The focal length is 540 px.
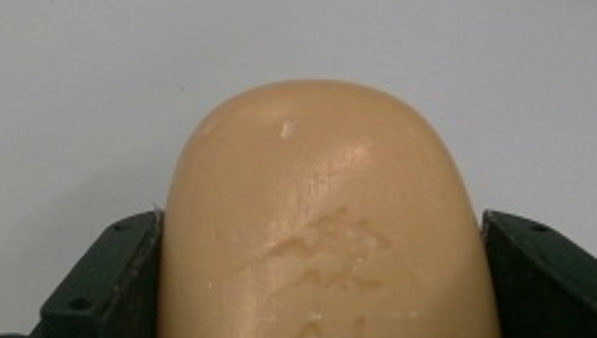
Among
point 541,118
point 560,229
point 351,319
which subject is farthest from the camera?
point 541,118

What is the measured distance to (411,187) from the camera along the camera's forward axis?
3.48 inches

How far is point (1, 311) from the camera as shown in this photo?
0.155 m

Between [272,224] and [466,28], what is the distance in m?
0.180

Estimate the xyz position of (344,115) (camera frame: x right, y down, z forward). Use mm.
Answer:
(8, -9, 94)

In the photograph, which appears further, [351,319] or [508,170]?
[508,170]

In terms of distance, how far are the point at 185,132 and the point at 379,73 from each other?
79 mm

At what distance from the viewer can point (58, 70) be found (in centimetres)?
20.3

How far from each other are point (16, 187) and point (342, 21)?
14.1 centimetres

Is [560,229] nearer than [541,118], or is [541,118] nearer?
[560,229]

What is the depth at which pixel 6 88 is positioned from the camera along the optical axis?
19.7 cm

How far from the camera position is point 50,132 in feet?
0.620

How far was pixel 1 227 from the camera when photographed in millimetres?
169

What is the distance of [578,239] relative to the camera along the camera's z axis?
18.6cm

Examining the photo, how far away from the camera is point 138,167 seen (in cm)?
18.5

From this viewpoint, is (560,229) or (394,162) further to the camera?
(560,229)

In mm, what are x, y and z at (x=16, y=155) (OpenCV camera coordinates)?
(-98, -5, 183)

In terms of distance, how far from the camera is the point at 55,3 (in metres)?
0.221

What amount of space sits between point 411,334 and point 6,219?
0.146 meters

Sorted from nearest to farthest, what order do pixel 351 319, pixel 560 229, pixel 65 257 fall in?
pixel 351 319
pixel 65 257
pixel 560 229

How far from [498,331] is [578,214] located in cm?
12.1

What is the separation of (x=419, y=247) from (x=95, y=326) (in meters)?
0.048

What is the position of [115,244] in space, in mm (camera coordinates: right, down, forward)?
(-29, 12, 84)
